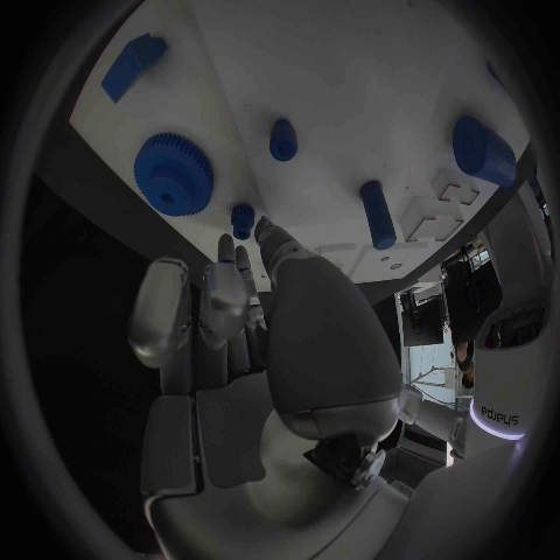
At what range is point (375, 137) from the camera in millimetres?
63

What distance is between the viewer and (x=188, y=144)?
75 mm

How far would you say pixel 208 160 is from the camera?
9.1 cm

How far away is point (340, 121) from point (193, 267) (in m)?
0.27

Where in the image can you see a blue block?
(131, 64)

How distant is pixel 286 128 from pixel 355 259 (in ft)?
0.67

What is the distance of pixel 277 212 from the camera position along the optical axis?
12.8cm

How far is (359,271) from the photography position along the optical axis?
25.6cm

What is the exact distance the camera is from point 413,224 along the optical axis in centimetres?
11.9

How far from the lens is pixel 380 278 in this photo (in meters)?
0.30

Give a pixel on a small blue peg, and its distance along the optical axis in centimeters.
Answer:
(243,217), 12.8 centimeters

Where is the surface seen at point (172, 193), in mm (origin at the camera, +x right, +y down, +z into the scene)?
(-71, -47, 86)

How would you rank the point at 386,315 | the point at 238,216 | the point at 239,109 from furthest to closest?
the point at 386,315 > the point at 238,216 > the point at 239,109

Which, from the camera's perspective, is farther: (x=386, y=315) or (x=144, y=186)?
(x=386, y=315)

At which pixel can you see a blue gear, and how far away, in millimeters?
(173, 174), 77 millimeters

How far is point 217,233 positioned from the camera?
16.8 cm

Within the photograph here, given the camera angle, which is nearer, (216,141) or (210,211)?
(216,141)

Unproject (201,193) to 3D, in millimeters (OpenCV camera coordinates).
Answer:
(-55, -50, 99)

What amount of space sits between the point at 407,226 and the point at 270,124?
0.16m

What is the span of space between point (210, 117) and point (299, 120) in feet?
0.17
